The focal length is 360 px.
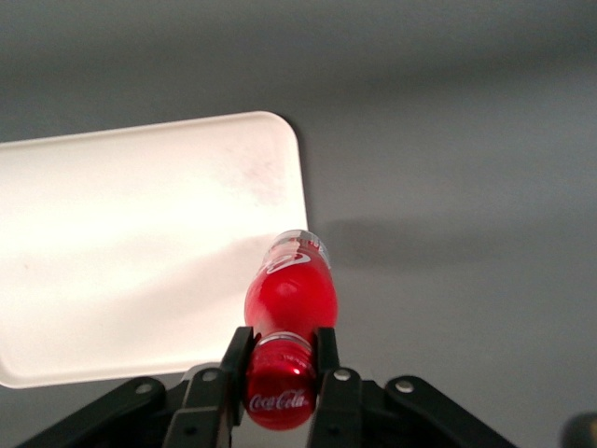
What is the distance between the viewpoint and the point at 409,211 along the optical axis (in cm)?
37.4

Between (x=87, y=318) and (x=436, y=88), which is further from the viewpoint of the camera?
(x=87, y=318)

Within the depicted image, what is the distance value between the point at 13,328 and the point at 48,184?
0.168m

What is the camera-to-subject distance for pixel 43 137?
0.353m

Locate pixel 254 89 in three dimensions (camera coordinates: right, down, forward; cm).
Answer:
(-4.7, -13.1, 34.7)

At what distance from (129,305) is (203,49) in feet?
0.902

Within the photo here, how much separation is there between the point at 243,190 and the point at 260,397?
265 mm

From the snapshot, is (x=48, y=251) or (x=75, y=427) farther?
(x=48, y=251)

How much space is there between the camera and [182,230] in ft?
1.220

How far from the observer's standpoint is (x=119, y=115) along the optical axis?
13.77 inches

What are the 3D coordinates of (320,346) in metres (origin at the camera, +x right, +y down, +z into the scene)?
(0.006, 0.044, 0.130)

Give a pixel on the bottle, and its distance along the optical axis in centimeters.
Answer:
(290, 296), 17.4 centimeters

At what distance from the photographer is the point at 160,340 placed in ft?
1.299

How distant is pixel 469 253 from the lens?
384 millimetres

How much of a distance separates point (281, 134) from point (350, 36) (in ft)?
0.370

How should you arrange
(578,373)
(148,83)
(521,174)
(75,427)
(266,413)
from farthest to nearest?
(578,373)
(521,174)
(148,83)
(266,413)
(75,427)

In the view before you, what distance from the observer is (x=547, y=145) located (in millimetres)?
362

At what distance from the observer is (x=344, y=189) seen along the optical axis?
0.368 metres
